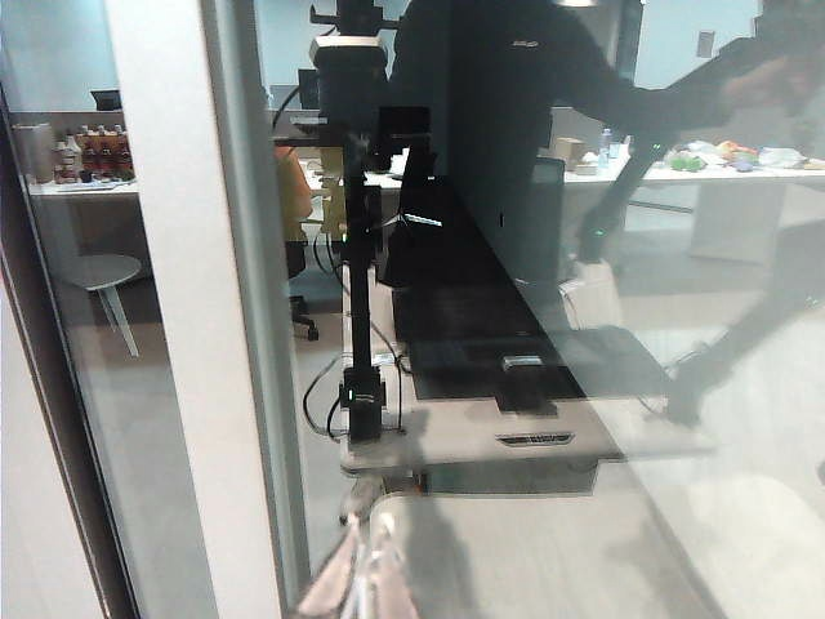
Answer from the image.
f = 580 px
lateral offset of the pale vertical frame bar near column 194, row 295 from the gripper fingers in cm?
From here, 10.0 cm to the left.
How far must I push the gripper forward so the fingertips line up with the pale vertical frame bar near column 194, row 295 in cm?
17.7 cm from the fingertips.
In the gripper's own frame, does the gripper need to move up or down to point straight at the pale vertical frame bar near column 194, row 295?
You'd move down.
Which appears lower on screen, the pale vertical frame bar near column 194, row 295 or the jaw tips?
In the photo, the jaw tips appear lower than the pale vertical frame bar near column 194, row 295.
